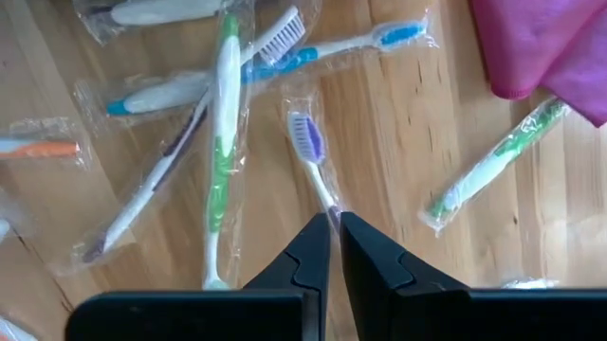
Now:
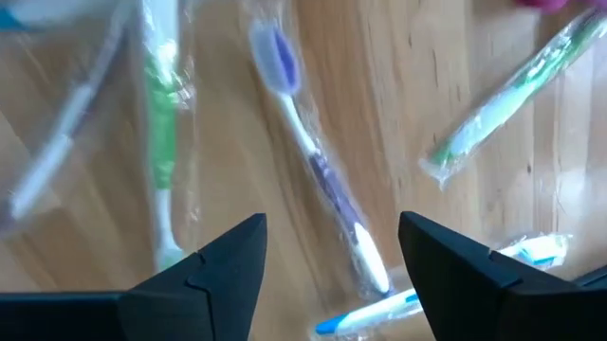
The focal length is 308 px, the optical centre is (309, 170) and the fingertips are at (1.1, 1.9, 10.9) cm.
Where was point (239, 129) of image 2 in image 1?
[275, 187]
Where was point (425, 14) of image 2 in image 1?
[421, 99]
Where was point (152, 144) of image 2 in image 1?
[211, 198]
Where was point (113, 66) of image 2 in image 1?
[187, 142]
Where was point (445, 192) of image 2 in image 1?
[441, 240]
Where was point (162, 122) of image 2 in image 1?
[221, 183]
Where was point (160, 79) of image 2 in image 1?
[223, 153]
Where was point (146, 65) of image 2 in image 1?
[214, 144]
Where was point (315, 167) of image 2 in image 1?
[332, 216]
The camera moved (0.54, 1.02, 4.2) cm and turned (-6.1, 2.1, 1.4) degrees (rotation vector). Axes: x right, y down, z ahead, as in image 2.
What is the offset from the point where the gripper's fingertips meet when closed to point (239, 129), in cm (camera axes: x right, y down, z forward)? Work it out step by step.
Same point in image 1: (275, 187)
Lens distortion: small
With the camera's turn undone = (275, 187) rotated by (6.1, -2.1, -1.4) degrees = (264, 155)
Disparity in y = 155 − 129 = 26 px
Pixels from centre = 155 − 170 = -15 px
Depth = (focal length × move down − pixels from centre × move ahead) ÷ disparity = (308 × 1.02 − (-15) × 4.2) ÷ 26 = (314.16 − (-63)) ÷ 26 = 377.16 ÷ 26 = 14.5 cm
Right of the camera = (x − centre x) × depth ÷ focal length = (239 − 309) × 14.5 ÷ 308 = -3.3 cm
Down from the camera = (y − centre y) × depth ÷ focal length = (129 − 170) × 14.5 ÷ 308 = -1.9 cm
Offset = (right, down, depth) − fingertips = (-3.3, -1.9, 14.5) − (1.1, 1.9, 10.9) = (-4.4, -3.8, 3.6) cm
Is that point where the fingertips would close? no
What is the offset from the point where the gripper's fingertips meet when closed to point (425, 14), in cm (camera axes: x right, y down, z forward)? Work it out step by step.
Same point in image 1: (421, 99)
Lens distortion: small
With the camera's turn undone = (421, 99) rotated by (6.1, -2.1, -1.4) degrees = (409, 62)
Disparity in y = 62 − 14 = 48 px
Pixels from centre = 62 − 170 = -108 px
Depth = (focal length × move down − pixels from centre × move ahead) ÷ disparity = (308 × 1.02 − (-108) × 4.2) ÷ 48 = (314.16 − (-453.6)) ÷ 48 = 767.76 ÷ 48 = 16.0 cm
Right of the camera = (x − centre x) × depth ÷ focal length = (425 − 309) × 16.0 ÷ 308 = 6.0 cm
Down from the camera = (y − centre y) × depth ÷ focal length = (14 − 170) × 16.0 ÷ 308 = -8.1 cm
Offset = (right, down, depth) − fingertips = (6.0, -8.1, 16.0) − (1.1, 1.9, 10.9) = (4.9, -10.0, 5.1) cm
Is that point where the fingertips would close? no
